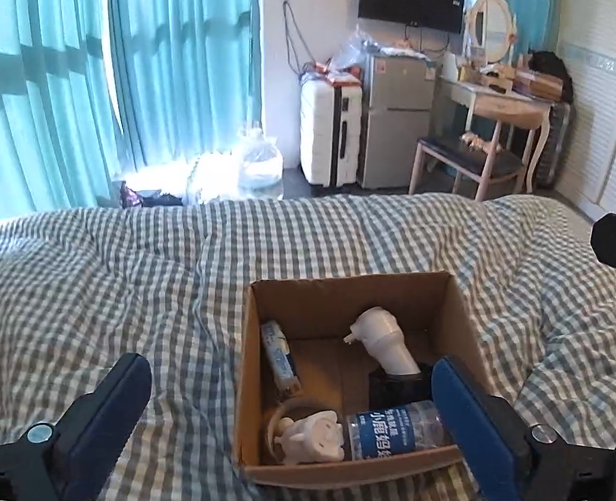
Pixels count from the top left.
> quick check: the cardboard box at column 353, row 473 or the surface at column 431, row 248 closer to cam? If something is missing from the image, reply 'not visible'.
The cardboard box at column 353, row 473 is nearer.
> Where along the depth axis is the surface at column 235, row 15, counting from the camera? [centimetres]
About 182.9 cm from the camera.
